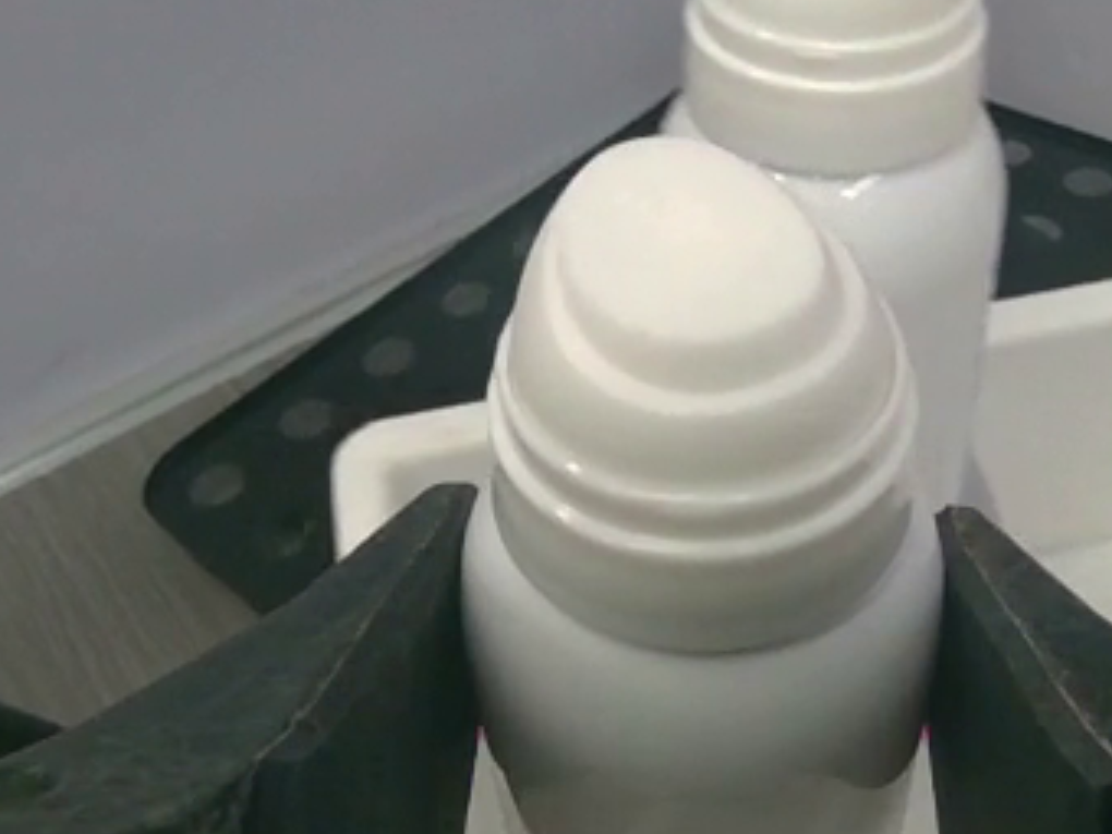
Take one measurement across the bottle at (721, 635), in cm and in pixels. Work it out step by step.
True size ~ 3.9 cm
Edge pixels: (468, 632), (932, 638)
Size in pixels = sqrt((932 - 468)**2 + (638 - 632)**2) = 464 px
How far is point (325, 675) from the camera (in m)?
0.094
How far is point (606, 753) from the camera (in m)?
0.113
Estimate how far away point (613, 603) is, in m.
0.107
